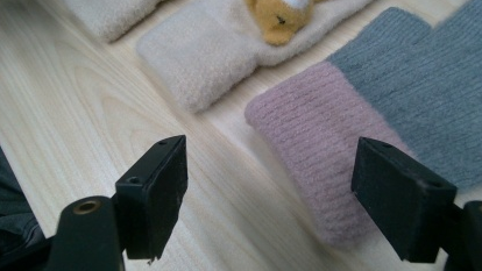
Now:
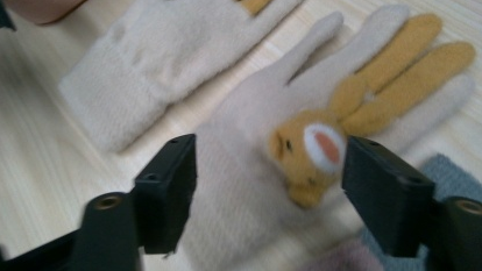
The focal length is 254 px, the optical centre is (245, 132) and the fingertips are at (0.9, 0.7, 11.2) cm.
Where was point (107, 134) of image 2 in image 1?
[102, 18]
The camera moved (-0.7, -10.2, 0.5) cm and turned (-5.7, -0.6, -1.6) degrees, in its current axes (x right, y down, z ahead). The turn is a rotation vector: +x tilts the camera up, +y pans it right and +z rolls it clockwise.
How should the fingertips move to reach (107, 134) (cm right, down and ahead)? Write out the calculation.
Match in image 1: (102, 18)
Lens distortion: small
Corrected for the turn = (102, 18) rotated by (5.7, 0.6, 1.6) degrees = (102, -17)
Disparity in y = -17 − 134 = -151 px
Pixels from centre = -17 − 132 = -149 px
Depth = (focal length × move down − pixels from centre × move ahead) / disparity = (254 × (-10.2) − (-149) × 0.5) / (-151) = (-2590.8 − (-74.5)) / (-151) = -2516.3 / (-151) = 16.7 cm
Right of the camera = (x − centre x) × depth / focal length = (107 − 245) × 16.7 / 254 = -9.1 cm
Down from the camera = (y − centre y) × depth / focal length = (134 − 132) × 16.7 / 254 = 0.1 cm
Offset = (right, down, depth) − fingertips = (-9.1, 0.1, 16.7) − (0.9, 0.7, 11.2) = (-10.0, -0.6, 5.5) cm
Would closing now pinch that exact spot? no
